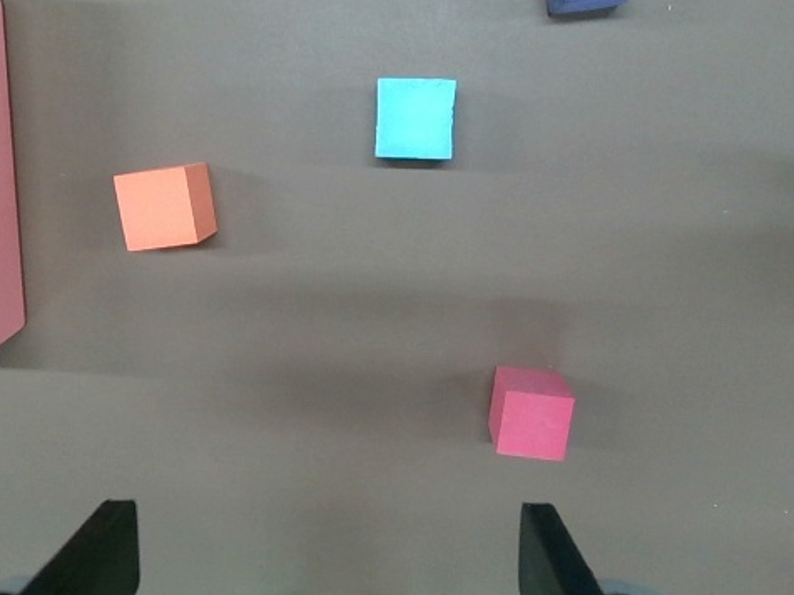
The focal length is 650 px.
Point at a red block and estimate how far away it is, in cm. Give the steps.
Pixel: (532, 403)
Edges: (526, 457), (536, 371)
Apparent size = sqrt((536 - 526)^2 + (457 - 371)^2) = 87 px
Real size: about 7.6 cm
Depth = focal length * real size / apparent size = 650 * 7.6 / 87 = 56.8 cm
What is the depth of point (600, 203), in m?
0.56
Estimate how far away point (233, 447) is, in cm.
62.9
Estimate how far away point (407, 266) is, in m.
0.58
